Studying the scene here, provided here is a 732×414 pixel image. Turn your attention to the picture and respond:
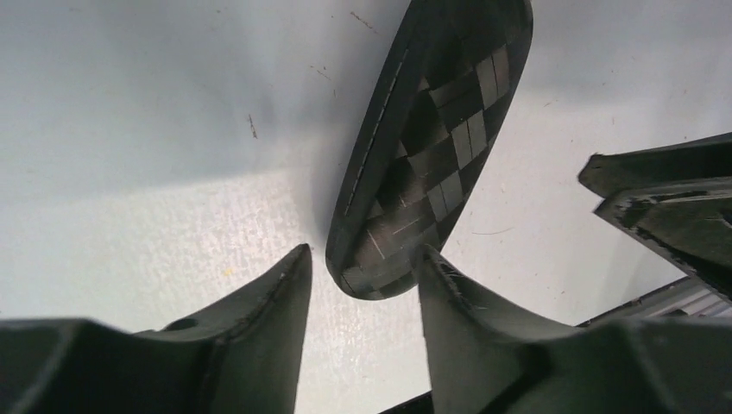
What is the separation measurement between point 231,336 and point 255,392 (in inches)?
0.72

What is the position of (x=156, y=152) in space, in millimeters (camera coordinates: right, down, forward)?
(-86, -23, 150)

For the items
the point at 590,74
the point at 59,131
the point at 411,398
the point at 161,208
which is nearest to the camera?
the point at 59,131

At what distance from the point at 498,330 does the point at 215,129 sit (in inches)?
5.42

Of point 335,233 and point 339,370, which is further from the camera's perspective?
point 339,370

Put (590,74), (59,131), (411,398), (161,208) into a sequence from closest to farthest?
(59,131) → (161,208) → (590,74) → (411,398)

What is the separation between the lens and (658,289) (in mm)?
411

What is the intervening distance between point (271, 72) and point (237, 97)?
17 mm

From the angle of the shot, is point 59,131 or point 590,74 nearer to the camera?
point 59,131

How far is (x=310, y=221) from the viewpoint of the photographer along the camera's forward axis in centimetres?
19.3

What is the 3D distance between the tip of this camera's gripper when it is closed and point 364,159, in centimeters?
3.8

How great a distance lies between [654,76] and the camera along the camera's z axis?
0.844 feet

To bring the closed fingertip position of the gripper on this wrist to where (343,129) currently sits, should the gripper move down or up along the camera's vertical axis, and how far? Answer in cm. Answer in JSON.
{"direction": "up", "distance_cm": 5.6}

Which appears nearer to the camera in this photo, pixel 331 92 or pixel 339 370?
pixel 331 92

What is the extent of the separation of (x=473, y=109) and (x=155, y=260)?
157 millimetres

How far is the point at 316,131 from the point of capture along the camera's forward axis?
174mm

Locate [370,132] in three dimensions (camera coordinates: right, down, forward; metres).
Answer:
(0.001, -0.031, 0.153)

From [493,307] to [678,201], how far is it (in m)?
0.101

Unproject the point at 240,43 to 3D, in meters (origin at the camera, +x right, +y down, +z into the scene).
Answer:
(-0.051, -0.066, 0.146)

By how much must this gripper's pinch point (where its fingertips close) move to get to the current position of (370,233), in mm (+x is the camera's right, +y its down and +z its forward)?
(3, -7, 14)

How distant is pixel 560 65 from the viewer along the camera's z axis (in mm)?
218

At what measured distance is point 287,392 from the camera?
0.102 meters

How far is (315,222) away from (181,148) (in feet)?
0.237

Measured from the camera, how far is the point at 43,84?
0.127 m

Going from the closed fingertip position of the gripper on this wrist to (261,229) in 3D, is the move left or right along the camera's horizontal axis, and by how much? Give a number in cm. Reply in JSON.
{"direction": "left", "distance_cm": 5.1}

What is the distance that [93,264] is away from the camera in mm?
158

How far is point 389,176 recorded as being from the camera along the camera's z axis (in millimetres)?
154
